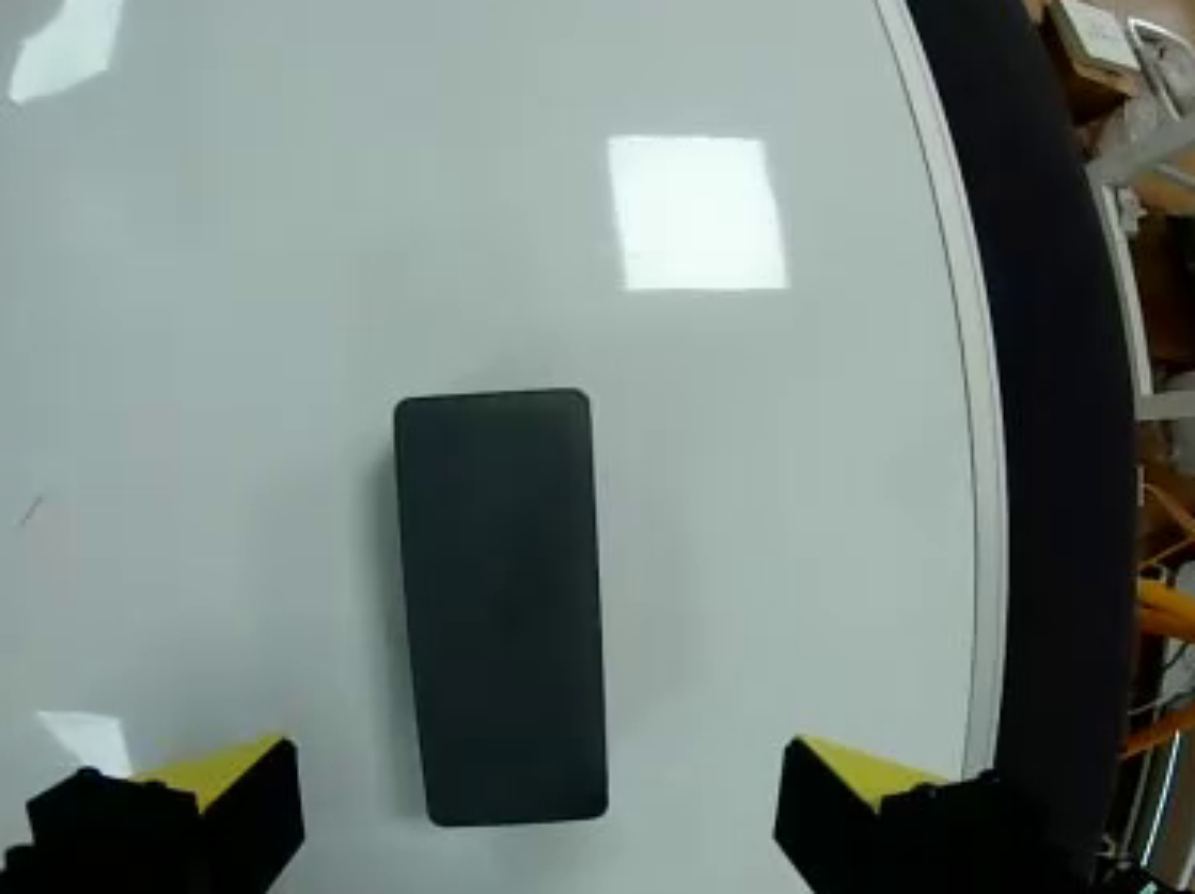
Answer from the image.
gripper opening for the eraser near column 504, row 578: 4.6 cm.
the eraser near column 504, row 578 depth (from camera): 15.7 cm.
